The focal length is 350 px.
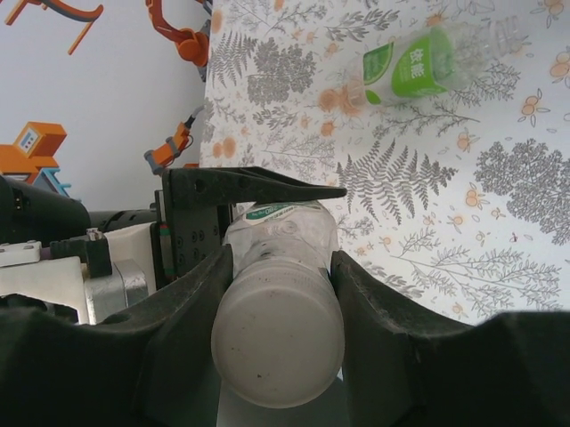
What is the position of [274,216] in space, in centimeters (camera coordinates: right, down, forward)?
(-0.6, 0.2, 18.3)

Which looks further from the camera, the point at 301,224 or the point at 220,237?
the point at 220,237

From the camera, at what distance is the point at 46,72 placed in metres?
0.570

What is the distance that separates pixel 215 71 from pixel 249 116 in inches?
5.71

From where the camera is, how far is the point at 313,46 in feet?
1.615

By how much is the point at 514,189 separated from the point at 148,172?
65.4cm

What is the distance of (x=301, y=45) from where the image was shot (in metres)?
0.507

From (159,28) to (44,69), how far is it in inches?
8.71

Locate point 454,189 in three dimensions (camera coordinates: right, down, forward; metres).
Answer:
(0.177, -0.023, 0.368)

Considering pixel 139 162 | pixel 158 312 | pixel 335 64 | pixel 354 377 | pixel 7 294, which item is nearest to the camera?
pixel 158 312

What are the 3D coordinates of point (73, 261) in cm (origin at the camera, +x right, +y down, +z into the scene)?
(-8.6, 2.0, 14.0)

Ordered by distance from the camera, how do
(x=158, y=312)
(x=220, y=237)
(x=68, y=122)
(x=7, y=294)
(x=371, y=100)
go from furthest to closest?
(x=68, y=122), (x=371, y=100), (x=220, y=237), (x=7, y=294), (x=158, y=312)

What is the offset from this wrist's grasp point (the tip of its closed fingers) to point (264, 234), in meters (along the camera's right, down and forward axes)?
(-0.009, -0.008, 0.019)

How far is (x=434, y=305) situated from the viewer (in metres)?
0.393

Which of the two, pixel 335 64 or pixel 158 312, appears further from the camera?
pixel 335 64

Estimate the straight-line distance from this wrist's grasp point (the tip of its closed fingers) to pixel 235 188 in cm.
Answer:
7.6

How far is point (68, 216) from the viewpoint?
21.1 centimetres

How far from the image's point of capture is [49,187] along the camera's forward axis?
2.026 feet

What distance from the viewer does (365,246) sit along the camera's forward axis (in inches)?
17.86

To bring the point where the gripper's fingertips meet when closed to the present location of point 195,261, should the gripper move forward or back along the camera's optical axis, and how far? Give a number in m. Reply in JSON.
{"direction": "forward", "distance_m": 0.058}

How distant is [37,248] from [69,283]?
0.018m

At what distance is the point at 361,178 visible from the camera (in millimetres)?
452

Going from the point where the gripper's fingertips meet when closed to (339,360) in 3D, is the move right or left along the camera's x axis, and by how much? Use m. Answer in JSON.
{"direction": "right", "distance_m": 0.018}

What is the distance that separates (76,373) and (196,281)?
0.193ft

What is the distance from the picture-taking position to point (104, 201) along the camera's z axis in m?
0.690

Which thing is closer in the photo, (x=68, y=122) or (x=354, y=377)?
(x=354, y=377)

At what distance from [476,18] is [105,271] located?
0.391 m
